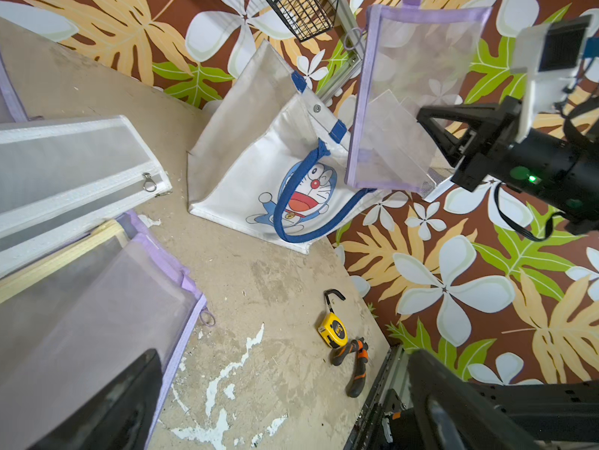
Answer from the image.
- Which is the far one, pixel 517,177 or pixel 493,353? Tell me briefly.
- pixel 493,353
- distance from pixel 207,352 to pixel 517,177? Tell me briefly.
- About 0.392 m apart.
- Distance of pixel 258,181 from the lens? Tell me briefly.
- Somewhere near 0.396 m.
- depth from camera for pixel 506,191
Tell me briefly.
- Maybe 0.620 m.
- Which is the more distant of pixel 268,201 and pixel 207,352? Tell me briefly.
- Probably pixel 268,201.
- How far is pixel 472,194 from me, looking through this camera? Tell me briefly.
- Somewhere near 0.654 m.
